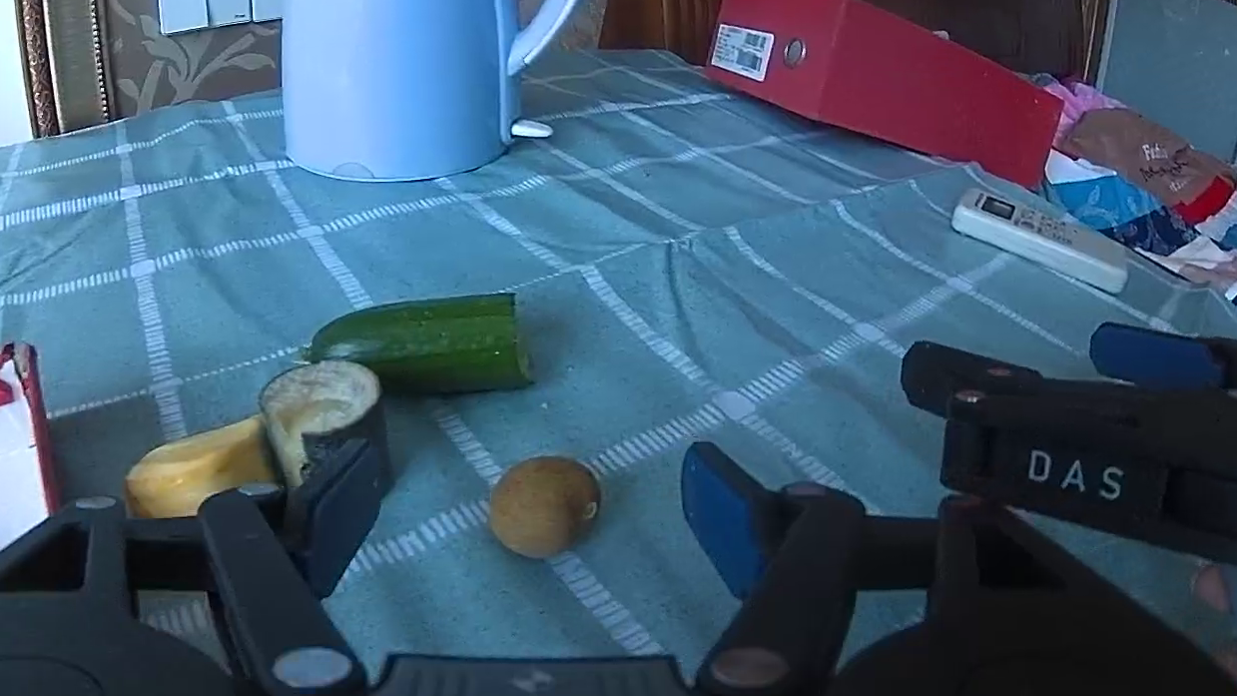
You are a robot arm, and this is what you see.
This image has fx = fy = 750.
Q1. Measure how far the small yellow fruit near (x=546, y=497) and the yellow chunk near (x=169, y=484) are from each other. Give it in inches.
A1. 4.0 inches

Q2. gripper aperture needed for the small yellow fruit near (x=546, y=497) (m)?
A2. 0.030 metres

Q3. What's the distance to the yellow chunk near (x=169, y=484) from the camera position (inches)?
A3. 7.0 inches

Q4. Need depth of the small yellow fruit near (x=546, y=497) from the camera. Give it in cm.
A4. 18.8 centimetres

